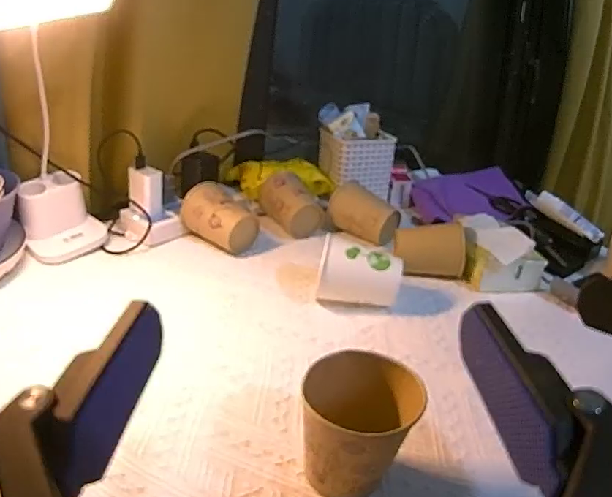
The depth of pixel (x=476, y=14) minus the depth of the white textured cloth at pixel (x=194, y=480) comes out to 33.3 inches.
Of pixel (x=506, y=369) and pixel (x=540, y=346), nearest the camera position is pixel (x=506, y=369).
Pixel (x=536, y=264) lies at roughly 19.2 inches from the camera.
